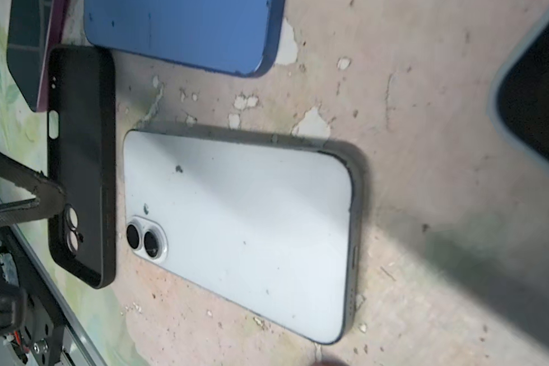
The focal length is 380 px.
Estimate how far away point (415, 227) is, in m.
0.126
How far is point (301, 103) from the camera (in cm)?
14.9
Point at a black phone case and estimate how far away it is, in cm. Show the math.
Location: (82, 152)
Endpoints: (81, 279), (82, 46)
Size in pixels = sqrt((82 - 81)^2 + (279 - 46)^2) = 233 px
Actual size: about 15.1 cm
Distance = focal length * actual size / size in pixels = 380 * 15.1 / 233 = 24.6 cm
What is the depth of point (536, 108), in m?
0.096
